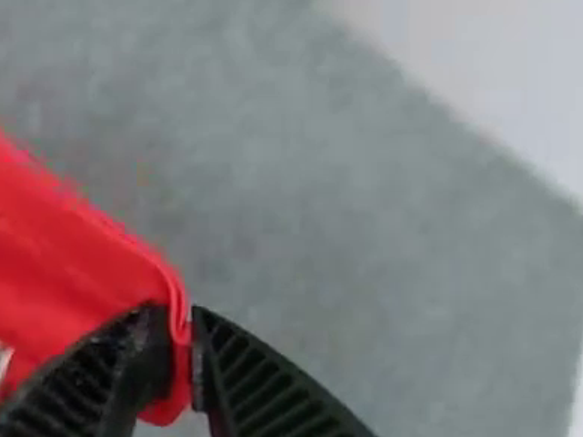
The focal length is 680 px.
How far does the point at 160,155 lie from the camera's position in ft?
1.134

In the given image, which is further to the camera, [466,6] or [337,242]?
[466,6]

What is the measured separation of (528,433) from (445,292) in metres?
0.119

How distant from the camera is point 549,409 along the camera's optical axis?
0.497m

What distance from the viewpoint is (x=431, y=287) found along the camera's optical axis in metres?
0.447

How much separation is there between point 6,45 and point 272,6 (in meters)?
0.159

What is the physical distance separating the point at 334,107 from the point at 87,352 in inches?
12.73

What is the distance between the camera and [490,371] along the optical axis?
0.468m

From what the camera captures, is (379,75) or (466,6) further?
(466,6)

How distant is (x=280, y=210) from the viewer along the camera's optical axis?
385 millimetres

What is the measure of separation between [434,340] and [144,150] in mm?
223

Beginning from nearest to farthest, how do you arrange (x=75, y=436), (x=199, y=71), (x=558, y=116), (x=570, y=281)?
1. (x=75, y=436)
2. (x=199, y=71)
3. (x=570, y=281)
4. (x=558, y=116)

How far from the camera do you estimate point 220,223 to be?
36.2 cm

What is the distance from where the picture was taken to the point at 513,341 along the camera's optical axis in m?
0.484

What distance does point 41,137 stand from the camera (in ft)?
1.019

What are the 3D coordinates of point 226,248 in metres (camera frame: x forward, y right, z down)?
(0.362, -0.035, 0.016)

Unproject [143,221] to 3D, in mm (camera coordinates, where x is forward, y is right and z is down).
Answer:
(336, -74, 1)

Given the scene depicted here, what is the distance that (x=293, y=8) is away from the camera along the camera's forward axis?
1.344ft

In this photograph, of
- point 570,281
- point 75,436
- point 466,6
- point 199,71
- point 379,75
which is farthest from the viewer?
point 466,6

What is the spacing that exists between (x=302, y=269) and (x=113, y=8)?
174 millimetres

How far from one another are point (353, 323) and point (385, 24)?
54.6 cm

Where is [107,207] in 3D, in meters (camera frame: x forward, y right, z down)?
(0.326, -0.090, -0.005)

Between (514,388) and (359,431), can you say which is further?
(514,388)
